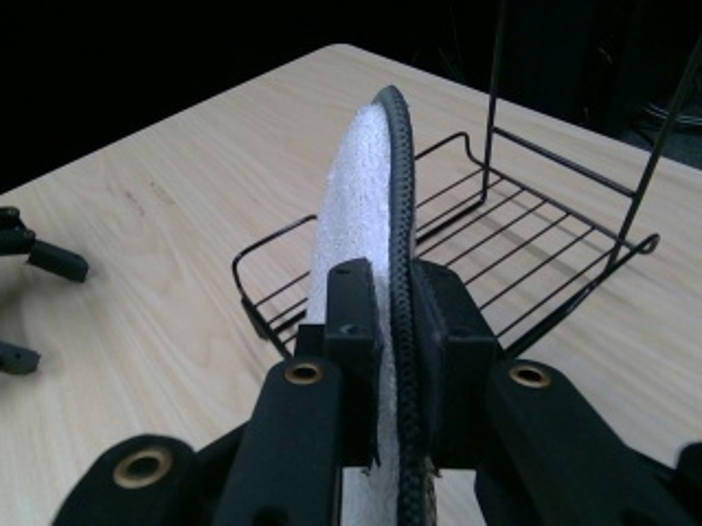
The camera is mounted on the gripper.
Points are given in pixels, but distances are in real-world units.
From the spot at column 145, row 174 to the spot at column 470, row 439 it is 46.2 cm.
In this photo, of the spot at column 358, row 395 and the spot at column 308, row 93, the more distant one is the spot at column 308, row 93.
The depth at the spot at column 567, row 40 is 118.5 cm.
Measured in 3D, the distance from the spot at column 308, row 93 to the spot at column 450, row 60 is 97.3 cm.
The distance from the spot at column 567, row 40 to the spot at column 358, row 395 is 135.8 cm.
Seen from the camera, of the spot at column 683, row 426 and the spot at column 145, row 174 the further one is the spot at column 145, row 174.
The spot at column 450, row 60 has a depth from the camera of 136.1 cm.
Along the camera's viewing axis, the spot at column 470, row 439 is 7.6 cm out.
